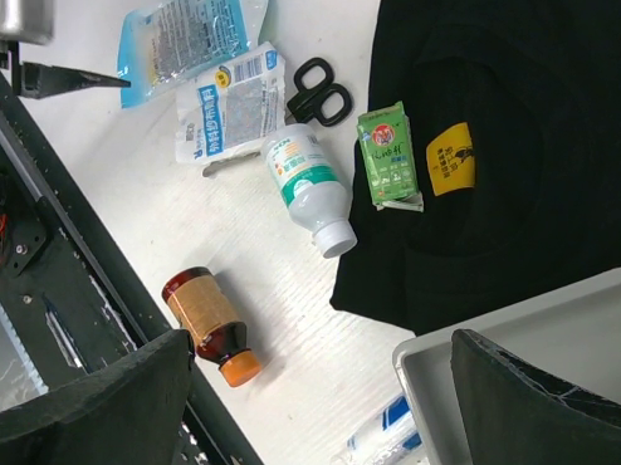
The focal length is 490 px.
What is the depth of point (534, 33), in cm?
31.4
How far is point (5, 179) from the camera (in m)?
0.528
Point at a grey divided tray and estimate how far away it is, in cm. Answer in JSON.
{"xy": [596, 332], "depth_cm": 29.1}
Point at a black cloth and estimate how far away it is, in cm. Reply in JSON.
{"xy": [587, 86], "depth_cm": 30.1}
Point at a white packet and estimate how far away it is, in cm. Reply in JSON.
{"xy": [230, 106], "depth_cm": 41.4}
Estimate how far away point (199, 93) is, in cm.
43.3
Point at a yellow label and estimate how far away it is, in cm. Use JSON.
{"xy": [450, 156], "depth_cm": 31.9}
